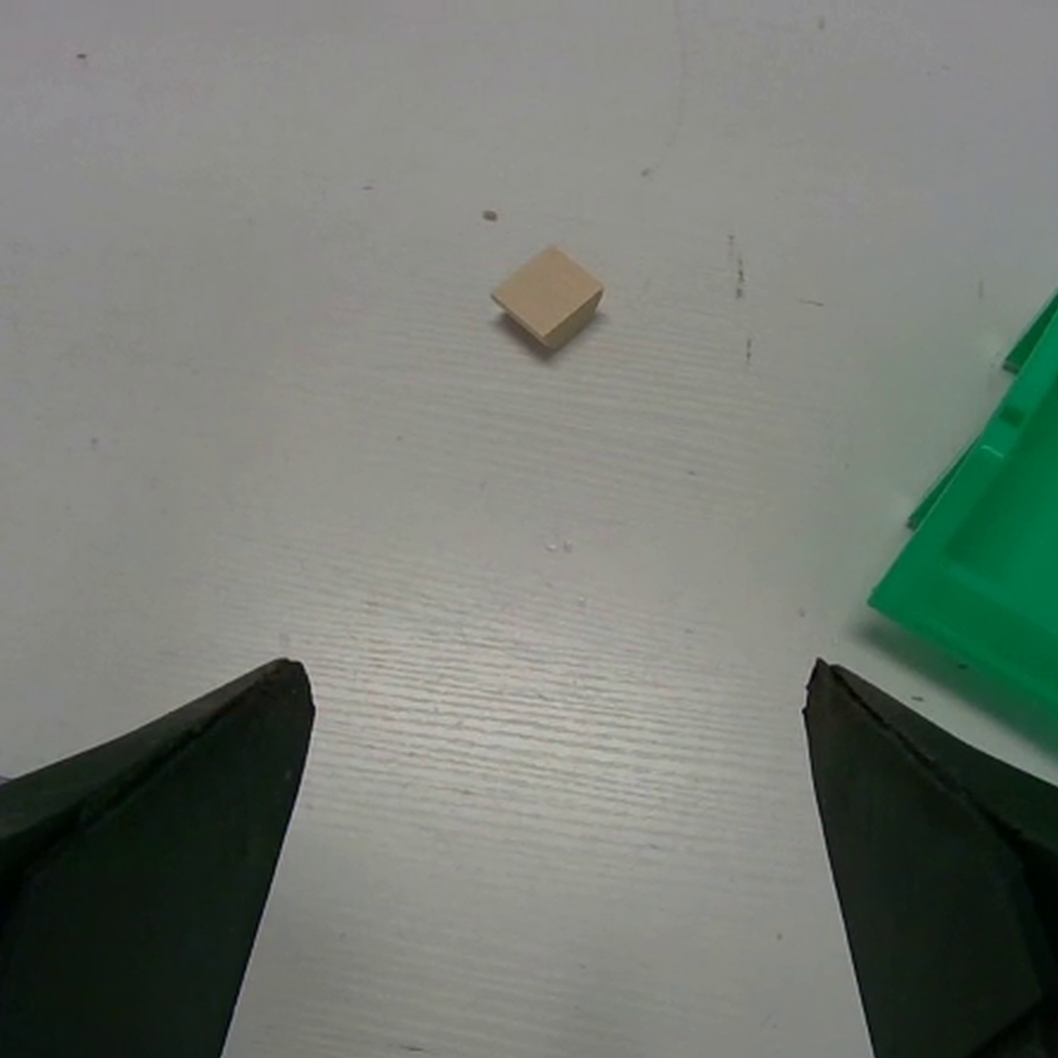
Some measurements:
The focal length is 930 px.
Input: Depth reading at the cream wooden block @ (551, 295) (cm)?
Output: 37.0 cm.
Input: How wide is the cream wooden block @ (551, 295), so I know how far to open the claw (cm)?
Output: 3.4 cm.
